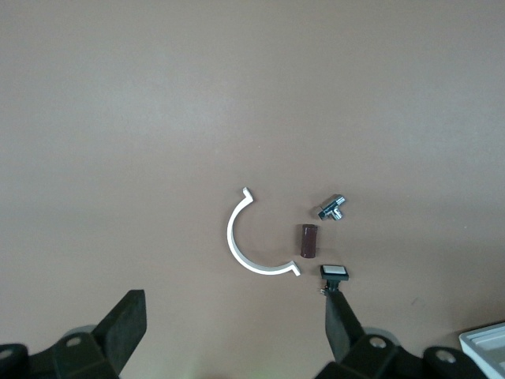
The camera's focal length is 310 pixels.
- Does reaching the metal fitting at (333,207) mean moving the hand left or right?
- It's right for the metal fitting at (333,207).
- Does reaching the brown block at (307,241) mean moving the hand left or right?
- It's right for the brown block at (307,241).
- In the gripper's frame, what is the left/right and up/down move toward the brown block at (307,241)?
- Move the gripper 4.3 inches to the right and 2.6 inches down.
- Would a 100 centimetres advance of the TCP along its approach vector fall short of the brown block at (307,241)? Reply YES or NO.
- NO
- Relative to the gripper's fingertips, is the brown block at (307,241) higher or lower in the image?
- In the image, the brown block at (307,241) appears higher than the gripper's fingertips.
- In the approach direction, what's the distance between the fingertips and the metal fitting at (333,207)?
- Looks like 16.5 inches.
